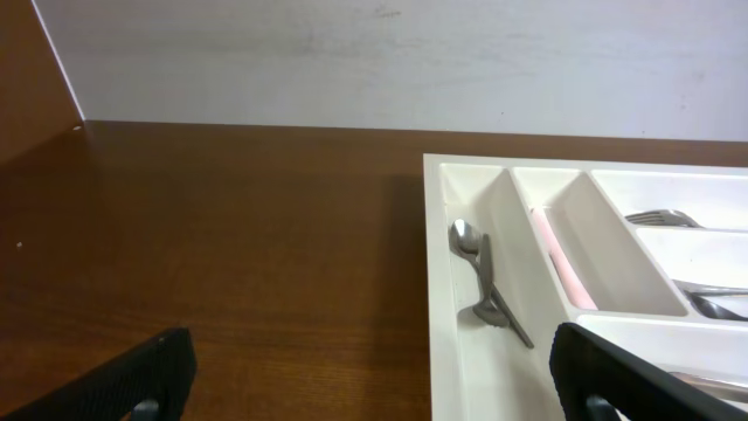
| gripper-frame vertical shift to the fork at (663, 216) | Down by 111 mm |
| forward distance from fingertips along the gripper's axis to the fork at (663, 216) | 290 mm |
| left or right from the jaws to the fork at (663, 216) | Right |
